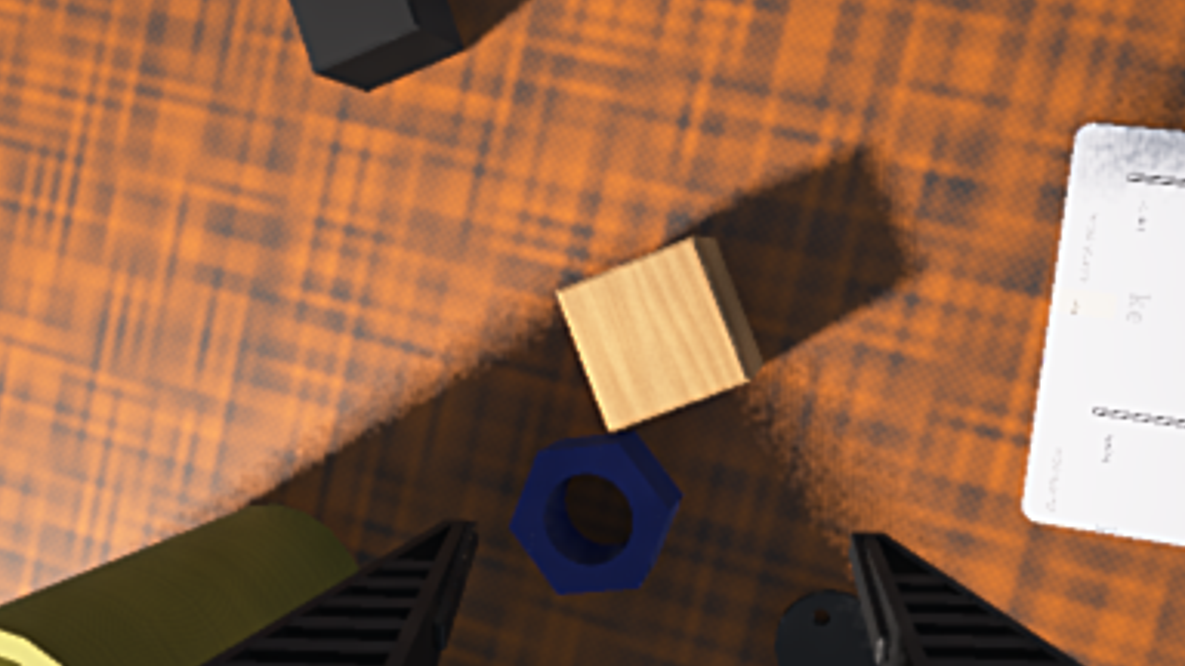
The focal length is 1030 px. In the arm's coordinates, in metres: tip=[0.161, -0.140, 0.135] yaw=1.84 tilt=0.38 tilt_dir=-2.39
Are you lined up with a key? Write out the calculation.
Key: at (831, 661)
Where the gripper would land: (733, 440)
Gap right in the picture ≈ 0.024 m
Gap up in the picture ≈ -0.047 m
Picture right, in the arm's axes = (cos(yaw), sin(yaw)) = (cos(1.84), sin(1.84)) = (-0.266, 0.964)
Picture up, in the arm's axes = (-sin(yaw), cos(yaw)) = (-0.964, -0.266)
Move = gap right × picture right + gap up × picture up = 0.024 × (-0.266, 0.964) + (-0.047) × (-0.964, -0.266) = (0.039, 0.036) m
New position = tip + move = (0.161, -0.140) + (0.039, 0.036) = (0.200, -0.104) m
Length of the move = √(0.039² + 0.036²) = 0.053 m
Lined up (within 0.02 m)? 0.053 ≥ 0.02, so no
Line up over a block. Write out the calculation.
Block: at (661, 331)
Where the gripper would land: (733, 440)
Gap right in the picture ≈ -0.011 m
Gap up in the picture ≈ 0.027 m
Picture right, in the arm's axes = (cos(yaw), sin(yaw)) = (cos(1.84), sin(1.84)) = (-0.266, 0.964)
Picture up, in the arm's axes = (-sin(yaw), cos(yaw)) = (-0.964, -0.266)
Move = gap right × picture right + gap up × picture up = -0.011 × (-0.266, 0.964) + 0.027 × (-0.964, -0.266) = (-0.023, -0.018) m
New position = tip + move = (0.161, -0.140) + (-0.023, -0.018) = (0.138, -0.158) m
Length of the move = √((-0.023)² + (-0.018)²) = 0.029 m
Lined up before the move (within 0.02 m)? 0.029 ≥ 0.02, so no
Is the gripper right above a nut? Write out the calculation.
Nut: at (566, 541)
Where the gripper would land: (733, 440)
Gap right in the picture ≈ -0.036 m
Gap up in the picture ≈ -0.023 m
Picture right, in the arm's axes = (cos(yaw), sin(yaw)) = (cos(1.84), sin(1.84)) = (-0.266, 0.964)
Picture up, in the arm's axes = (-sin(yaw), cos(yaw)) = (-0.964, -0.266)
Move = gap right × picture right + gap up × picture up = -0.036 × (-0.266, 0.964) + (-0.023) × (-0.964, -0.266) = (0.032, -0.029) m
New position = tip + move = (0.161, -0.140) + (0.032, -0.029) = (0.193, -0.169) m
Length of the move = √(0.032² + (-0.029)²) = 0.043 m
Lined up (within 0.02 m)? 0.043 ≥ 0.02, so no
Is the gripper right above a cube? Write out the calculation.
Cube: at (368, 4)
Where the gripper would land: (733, 440)
Gap right in the picture ≈ -0.078 m
Gap up in the picture ≈ 0.094 m
Picture right, in the arm's axes = (cos(yaw), sin(yaw)) = (cos(1.84), sin(1.84)) = (-0.266, 0.964)
Picture up, in the arm's axes = (-sin(yaw), cos(yaw)) = (-0.964, -0.266)
Move = gap right × picture right + gap up × picture up = -0.078 × (-0.266, 0.964) + 0.094 × (-0.964, -0.266) = (-0.070, -0.100) m
New position = tip + move = (0.161, -0.140) + (-0.070, -0.100) = (0.091, -0.240) m
Length of the move = √((-0.070)² + (-0.100)²) = 0.122 m
Lined up (within 0.02 m)? 0.122 ≥ 0.02, so no
